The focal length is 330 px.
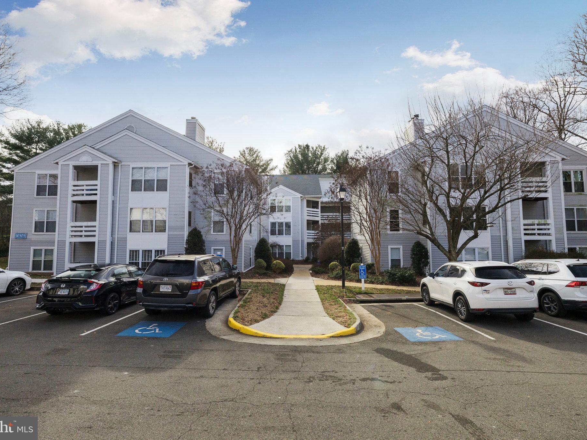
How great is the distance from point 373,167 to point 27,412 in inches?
700

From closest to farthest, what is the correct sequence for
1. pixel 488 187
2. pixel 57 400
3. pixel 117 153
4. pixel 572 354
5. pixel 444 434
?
pixel 444 434
pixel 57 400
pixel 572 354
pixel 488 187
pixel 117 153

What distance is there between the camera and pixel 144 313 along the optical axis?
9848 millimetres

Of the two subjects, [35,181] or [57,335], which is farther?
[35,181]

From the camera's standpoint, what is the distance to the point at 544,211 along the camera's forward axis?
21981mm

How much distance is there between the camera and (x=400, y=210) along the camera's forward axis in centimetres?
1958

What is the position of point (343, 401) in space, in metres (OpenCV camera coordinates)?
(0.67, 2.40, 4.31)

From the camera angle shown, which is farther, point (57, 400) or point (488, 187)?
point (488, 187)

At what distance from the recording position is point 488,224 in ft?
50.5

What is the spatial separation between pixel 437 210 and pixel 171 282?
1270cm

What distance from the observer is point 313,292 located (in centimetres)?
1430

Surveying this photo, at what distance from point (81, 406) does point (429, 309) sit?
9.75m

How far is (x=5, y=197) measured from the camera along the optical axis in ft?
113

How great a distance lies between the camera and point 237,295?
12.5 metres

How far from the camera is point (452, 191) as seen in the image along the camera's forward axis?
1899 centimetres

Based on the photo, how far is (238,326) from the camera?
26.8 feet

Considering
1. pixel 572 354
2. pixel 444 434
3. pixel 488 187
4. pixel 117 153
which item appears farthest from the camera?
pixel 117 153

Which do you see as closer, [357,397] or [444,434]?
[444,434]

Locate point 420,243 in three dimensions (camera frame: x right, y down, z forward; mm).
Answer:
(7999, 1503, 20489)

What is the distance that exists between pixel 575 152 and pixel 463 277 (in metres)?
20.9

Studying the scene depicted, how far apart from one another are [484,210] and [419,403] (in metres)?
18.7

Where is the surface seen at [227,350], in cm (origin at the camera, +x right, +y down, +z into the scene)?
(-132, 263, 659)

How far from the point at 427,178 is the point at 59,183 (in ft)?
73.0
